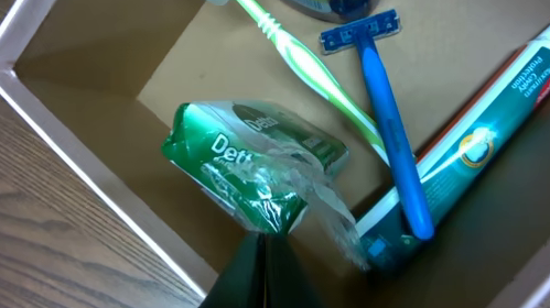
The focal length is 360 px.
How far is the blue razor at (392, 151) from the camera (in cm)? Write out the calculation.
Physical size ~ 11.4 cm
Opposite edges: (357, 20), (416, 237)
Size in the image = sqrt((416 - 357)**2 + (237 - 20)**2) = 225 px
Depth = focal length * physical size / size in the image = 360 * 11.4 / 225 = 18.2 cm
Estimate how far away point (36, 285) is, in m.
0.25
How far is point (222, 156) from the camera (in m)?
0.12
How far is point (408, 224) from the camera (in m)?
0.16
